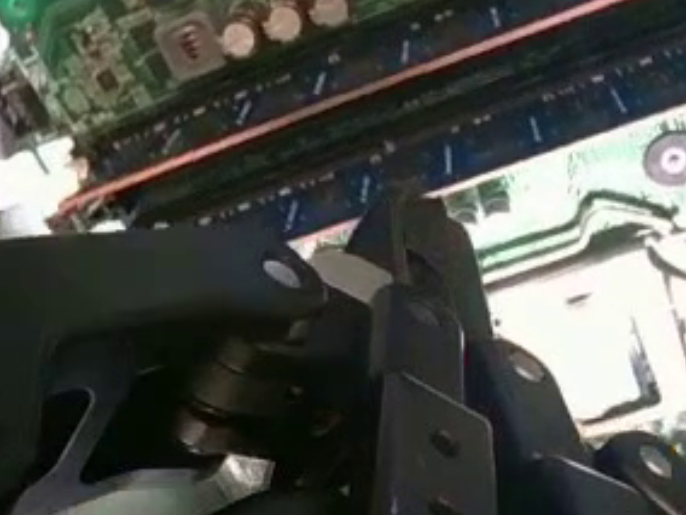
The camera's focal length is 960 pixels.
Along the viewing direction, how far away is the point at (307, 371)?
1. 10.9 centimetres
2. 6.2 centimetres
1. 10.9 centimetres
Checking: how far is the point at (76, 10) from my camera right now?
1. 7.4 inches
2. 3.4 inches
1. 7.4 inches
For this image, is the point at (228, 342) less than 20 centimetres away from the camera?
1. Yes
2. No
1. Yes
